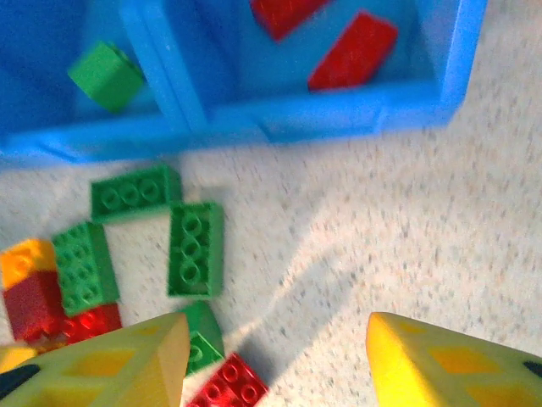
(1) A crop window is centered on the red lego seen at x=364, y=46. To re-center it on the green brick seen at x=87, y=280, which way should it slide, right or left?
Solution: left
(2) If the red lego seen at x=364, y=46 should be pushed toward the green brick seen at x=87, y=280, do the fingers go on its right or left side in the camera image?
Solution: right
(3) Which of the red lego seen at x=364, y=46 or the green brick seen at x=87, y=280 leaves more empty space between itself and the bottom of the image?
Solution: the red lego
